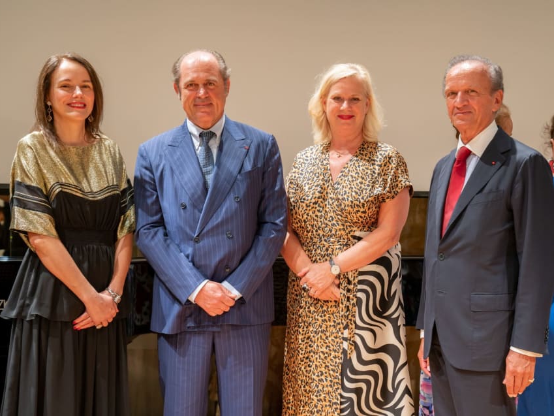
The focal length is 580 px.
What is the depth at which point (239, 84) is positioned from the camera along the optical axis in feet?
13.7

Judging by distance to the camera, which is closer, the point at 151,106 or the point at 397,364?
the point at 397,364

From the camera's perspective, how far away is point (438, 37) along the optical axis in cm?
432

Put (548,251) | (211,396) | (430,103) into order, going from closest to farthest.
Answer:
(548,251)
(211,396)
(430,103)

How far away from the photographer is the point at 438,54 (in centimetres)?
432

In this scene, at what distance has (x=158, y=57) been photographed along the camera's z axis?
13.3ft

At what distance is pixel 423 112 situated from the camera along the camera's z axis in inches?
172

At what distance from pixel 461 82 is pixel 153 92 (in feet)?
8.03

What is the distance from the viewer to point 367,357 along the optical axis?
2.66 meters

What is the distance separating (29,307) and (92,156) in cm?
69

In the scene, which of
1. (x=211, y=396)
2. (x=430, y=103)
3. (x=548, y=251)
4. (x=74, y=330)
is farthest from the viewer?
(x=430, y=103)

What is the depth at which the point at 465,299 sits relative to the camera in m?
2.12

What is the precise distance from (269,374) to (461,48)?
273 cm

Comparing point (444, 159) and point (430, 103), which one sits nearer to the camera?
point (444, 159)

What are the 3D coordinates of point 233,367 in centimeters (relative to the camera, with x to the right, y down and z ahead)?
(-19, 70, 254)

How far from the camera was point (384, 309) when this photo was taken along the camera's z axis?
8.84ft

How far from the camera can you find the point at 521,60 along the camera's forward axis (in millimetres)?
4394

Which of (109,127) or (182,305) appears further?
(109,127)

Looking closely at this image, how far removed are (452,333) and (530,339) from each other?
10.9 inches

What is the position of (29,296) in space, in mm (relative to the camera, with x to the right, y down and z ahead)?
(-1012, 361, 2375)

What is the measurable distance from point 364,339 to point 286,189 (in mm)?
811

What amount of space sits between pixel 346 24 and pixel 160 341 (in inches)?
108

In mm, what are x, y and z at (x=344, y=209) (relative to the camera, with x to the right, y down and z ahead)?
(312, 9, 2702)
